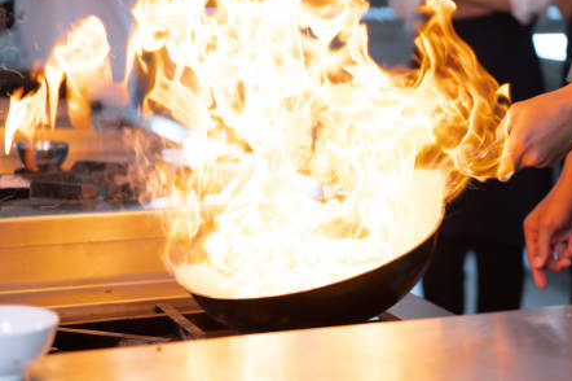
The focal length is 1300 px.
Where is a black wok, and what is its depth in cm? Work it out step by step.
Pixel: (326, 297)
Edges: (218, 320), (425, 271)
Apparent size = √((425 - 218)² + (320 - 271)²) = 213 px
True size ≈ 26.9 cm
Distance = focal length × true size / apparent size = 1300 × 26.9 / 213 = 164.2 cm
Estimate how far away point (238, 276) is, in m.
1.70
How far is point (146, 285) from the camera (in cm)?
200.2
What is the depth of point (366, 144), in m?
1.94
